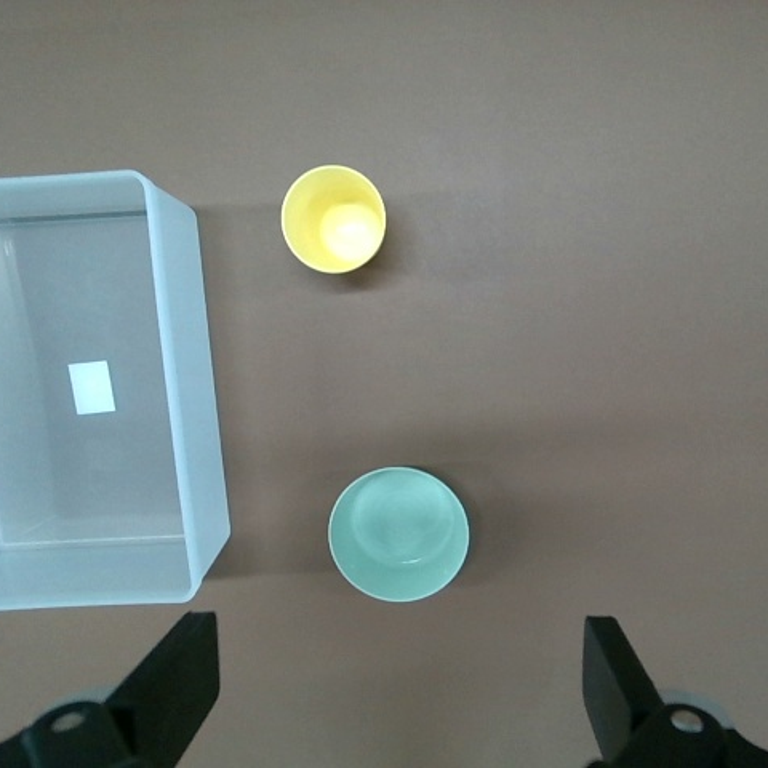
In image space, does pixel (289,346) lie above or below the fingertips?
Above
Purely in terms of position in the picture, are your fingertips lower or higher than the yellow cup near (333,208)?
Lower
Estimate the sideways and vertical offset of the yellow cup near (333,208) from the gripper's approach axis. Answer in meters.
Left: 0.083 meters / up: 0.184 meters
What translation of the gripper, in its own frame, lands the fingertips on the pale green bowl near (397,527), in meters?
Left: 0.033 meters / down: 0.100 meters / forward: 0.405 meters
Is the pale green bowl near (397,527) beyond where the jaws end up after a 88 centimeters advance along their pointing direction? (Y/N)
N
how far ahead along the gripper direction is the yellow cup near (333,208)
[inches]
14.7 inches
